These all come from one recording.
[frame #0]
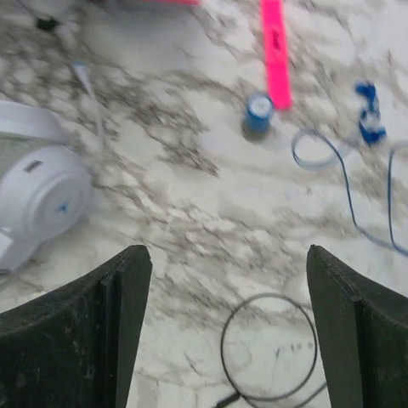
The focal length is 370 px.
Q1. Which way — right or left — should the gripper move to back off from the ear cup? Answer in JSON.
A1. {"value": "right"}

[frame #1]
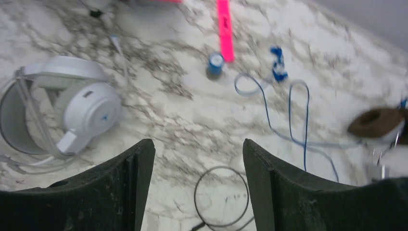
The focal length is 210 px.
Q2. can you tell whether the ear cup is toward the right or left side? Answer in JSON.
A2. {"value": "left"}

